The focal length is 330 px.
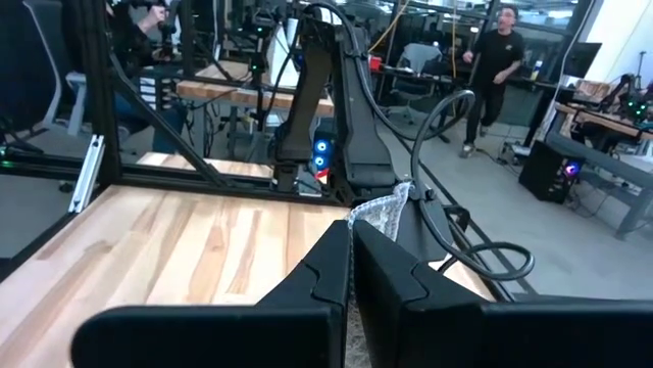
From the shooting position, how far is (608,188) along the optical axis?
295.1cm

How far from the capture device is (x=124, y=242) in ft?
1.743

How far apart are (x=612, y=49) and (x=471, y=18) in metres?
1.630

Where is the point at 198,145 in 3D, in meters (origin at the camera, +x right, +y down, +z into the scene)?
(-0.662, -0.190, 1.750)

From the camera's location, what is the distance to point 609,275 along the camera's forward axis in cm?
217.5

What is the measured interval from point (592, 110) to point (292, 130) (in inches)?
144.03

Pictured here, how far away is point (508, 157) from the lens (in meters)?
4.083

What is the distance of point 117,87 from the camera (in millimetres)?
597

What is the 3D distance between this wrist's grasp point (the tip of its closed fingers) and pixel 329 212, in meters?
0.618

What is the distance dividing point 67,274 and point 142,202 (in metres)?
0.203

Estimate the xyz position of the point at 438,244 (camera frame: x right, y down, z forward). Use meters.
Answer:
(0.101, 0.056, 0.293)

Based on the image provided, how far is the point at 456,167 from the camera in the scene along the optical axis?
12.049ft

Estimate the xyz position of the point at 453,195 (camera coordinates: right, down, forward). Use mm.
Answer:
(1161, 126, 2974)

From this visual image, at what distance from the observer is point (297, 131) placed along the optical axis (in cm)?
64.2

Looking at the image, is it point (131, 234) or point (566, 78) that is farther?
point (566, 78)

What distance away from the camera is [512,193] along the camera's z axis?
322.2 cm

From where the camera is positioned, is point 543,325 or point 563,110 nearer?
point 543,325

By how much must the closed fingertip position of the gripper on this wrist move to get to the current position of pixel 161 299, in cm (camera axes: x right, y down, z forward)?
(-23.0, 14.0, 33.7)

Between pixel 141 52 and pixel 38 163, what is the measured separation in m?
1.228

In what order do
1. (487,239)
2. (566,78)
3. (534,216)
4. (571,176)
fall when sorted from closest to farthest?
(487,239)
(534,216)
(571,176)
(566,78)

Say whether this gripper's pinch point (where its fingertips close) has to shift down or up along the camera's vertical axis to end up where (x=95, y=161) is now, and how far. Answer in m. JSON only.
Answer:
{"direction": "up", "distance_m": 0.057}

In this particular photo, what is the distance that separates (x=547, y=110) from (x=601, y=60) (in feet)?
2.612

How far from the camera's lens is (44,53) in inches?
67.47

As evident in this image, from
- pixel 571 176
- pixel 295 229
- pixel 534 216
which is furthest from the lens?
pixel 571 176

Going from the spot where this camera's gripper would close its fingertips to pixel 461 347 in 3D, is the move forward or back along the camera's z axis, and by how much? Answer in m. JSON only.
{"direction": "back", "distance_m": 0.067}

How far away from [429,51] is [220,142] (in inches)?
118.89

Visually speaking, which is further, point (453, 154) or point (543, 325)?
point (453, 154)
